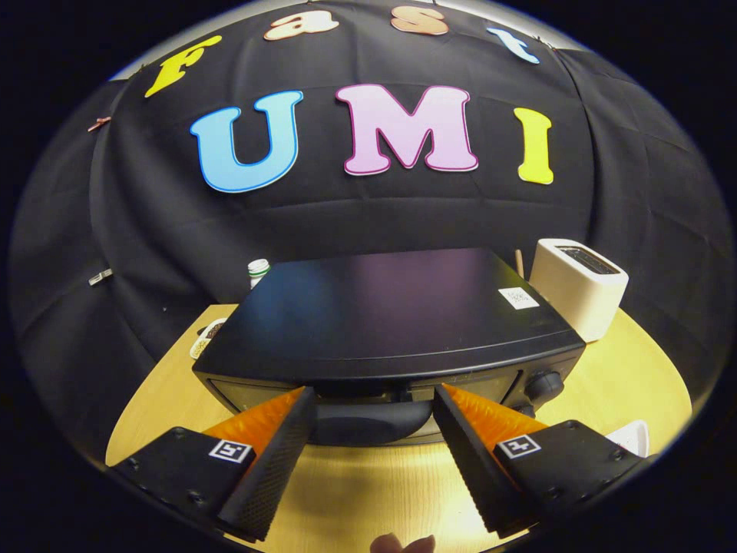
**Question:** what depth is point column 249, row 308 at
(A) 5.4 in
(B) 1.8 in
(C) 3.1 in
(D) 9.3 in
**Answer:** (D) 9.3 in

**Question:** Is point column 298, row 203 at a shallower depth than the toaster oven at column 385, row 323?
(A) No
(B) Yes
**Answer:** (A) No

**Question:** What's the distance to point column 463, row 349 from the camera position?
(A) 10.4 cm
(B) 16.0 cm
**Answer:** (B) 16.0 cm

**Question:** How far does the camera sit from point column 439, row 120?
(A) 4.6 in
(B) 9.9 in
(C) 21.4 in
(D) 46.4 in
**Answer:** (C) 21.4 in

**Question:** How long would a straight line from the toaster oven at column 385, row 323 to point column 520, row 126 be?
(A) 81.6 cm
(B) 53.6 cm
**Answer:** (A) 81.6 cm

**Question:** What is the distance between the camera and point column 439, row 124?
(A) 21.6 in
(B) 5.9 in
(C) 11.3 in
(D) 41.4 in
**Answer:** (A) 21.6 in

